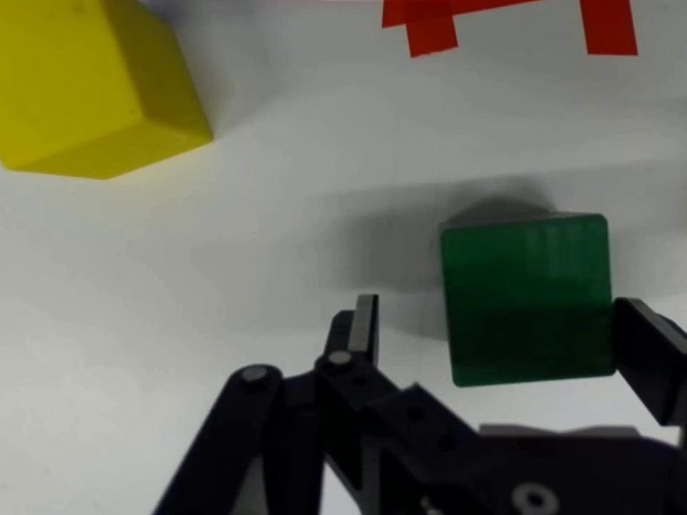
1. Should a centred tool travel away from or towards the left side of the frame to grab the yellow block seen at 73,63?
towards
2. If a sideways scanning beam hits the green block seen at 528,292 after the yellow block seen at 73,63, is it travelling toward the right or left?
right
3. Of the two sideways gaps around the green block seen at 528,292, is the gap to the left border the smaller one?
no
